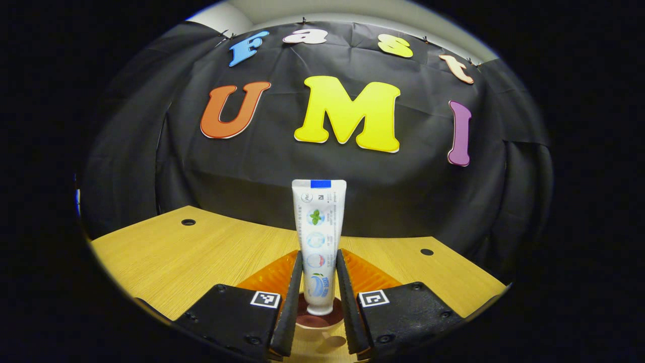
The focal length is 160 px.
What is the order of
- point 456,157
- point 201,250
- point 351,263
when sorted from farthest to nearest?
point 456,157 > point 201,250 > point 351,263

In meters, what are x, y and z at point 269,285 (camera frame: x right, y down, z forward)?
(-0.031, 0.070, 0.078)

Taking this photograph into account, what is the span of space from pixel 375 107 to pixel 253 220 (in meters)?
0.623

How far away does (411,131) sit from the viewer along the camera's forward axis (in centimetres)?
47.1

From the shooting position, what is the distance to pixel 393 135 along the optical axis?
478mm

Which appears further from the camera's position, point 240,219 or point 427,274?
point 240,219

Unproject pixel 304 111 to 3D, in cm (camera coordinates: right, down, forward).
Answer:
(-5.5, -28.4, 49.2)

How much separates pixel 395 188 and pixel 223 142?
2.074 ft

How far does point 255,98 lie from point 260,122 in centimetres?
12.5

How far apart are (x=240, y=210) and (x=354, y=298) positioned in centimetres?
55.6

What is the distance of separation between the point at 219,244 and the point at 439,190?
73.7 centimetres

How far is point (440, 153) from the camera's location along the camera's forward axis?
46.1 cm

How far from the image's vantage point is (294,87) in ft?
1.582

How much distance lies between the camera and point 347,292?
0.232 feet

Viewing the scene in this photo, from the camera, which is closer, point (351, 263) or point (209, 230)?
point (351, 263)

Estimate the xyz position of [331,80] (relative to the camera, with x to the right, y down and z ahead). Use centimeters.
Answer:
(3.8, -43.0, 47.1)

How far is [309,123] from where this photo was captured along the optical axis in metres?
0.492

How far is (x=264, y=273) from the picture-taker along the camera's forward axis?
3.62 inches

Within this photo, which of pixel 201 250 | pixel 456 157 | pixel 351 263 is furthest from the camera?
pixel 456 157

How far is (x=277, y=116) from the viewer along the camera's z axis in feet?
1.619

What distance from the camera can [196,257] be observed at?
0.247m

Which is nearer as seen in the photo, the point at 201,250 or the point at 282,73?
the point at 201,250

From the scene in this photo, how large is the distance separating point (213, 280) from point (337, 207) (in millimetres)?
304
